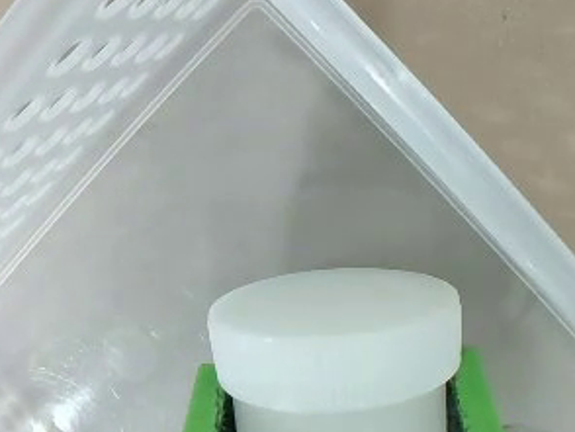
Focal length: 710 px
Let me know the depth of the point at [73, 339].
18.9 centimetres
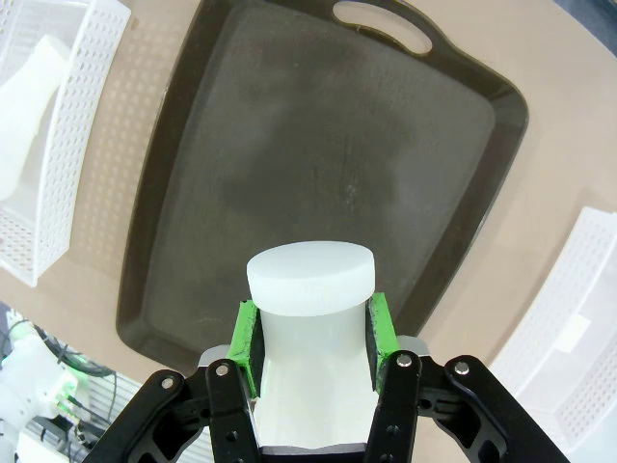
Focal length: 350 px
Let me know the depth of the point at [401, 379].
9.3 centimetres
